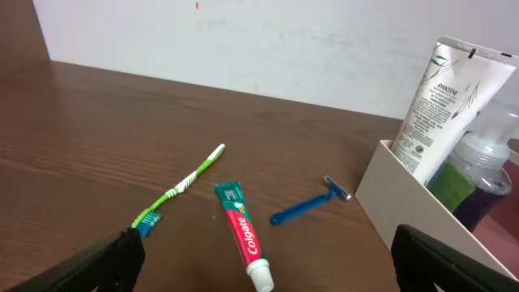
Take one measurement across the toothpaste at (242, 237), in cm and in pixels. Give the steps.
Actual span ≈ 2.0 cm
Edge pixels: (236, 240), (255, 233)
Apparent span = √((255 - 236)² + (240 - 233)²) = 20 px
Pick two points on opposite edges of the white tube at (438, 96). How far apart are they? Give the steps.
Actual span ≈ 6.1 cm
Edge pixels: (420, 82), (471, 121)
Apparent span = √((471 - 420)² + (121 - 82)²) = 64 px
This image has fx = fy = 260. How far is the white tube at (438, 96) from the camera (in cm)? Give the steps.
Distance from the camera = focal length · actual span / apparent span = 260 · 6.1 / 64 = 24.8 cm
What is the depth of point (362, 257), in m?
0.284
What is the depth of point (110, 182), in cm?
32.3
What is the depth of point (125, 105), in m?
0.486
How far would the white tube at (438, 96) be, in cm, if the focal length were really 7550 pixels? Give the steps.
Distance from the camera = focal length · actual span / apparent span = 7550 · 6.1 / 64 = 719.6 cm
